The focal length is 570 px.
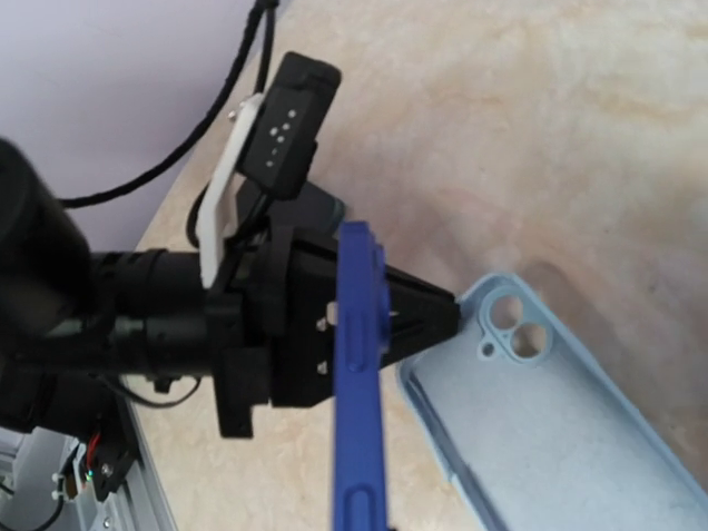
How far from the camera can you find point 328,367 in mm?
241

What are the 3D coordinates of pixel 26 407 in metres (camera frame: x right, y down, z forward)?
(-0.289, 0.126, 0.450)

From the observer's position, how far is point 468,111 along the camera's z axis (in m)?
0.340

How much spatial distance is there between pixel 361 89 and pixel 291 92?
0.256 metres

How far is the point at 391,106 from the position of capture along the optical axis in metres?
0.402

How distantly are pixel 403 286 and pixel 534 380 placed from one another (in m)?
0.069

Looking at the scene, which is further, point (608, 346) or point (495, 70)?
point (495, 70)

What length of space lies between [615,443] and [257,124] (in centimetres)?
17.8

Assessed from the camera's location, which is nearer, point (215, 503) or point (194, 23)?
point (215, 503)

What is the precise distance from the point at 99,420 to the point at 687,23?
559 millimetres

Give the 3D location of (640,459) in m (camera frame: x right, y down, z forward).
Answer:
(0.104, 0.070, 0.186)

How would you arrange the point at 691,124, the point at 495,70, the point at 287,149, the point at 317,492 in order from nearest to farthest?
the point at 287,149 → the point at 691,124 → the point at 317,492 → the point at 495,70

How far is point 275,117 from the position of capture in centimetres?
20.3

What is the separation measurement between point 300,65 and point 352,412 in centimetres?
14.7

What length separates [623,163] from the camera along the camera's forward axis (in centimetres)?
24.8

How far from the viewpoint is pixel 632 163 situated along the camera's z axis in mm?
245

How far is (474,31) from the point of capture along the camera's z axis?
1.208 feet

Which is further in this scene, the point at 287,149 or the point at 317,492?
the point at 317,492

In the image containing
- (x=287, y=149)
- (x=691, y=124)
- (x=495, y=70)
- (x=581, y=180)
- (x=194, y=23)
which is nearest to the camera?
(x=287, y=149)

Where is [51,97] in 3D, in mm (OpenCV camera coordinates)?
(-350, -195, 596)

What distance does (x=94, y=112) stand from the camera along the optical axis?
62.8 cm

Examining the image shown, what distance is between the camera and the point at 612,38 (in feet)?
0.919

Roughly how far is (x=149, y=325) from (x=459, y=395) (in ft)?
0.450
